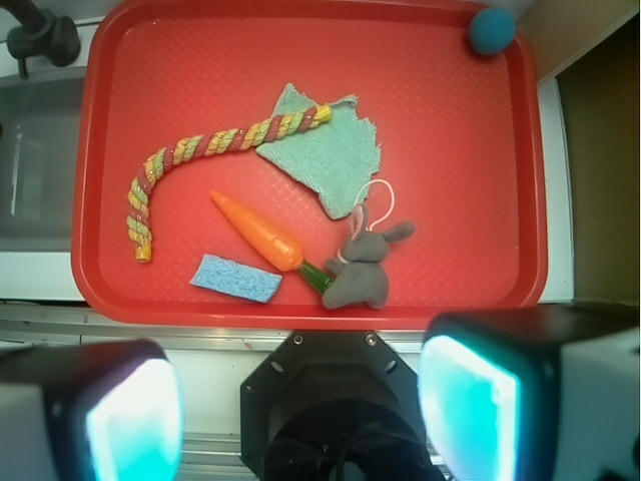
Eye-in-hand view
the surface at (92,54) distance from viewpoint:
0.279 m
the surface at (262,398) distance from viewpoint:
0.261 m
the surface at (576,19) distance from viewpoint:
0.225 m
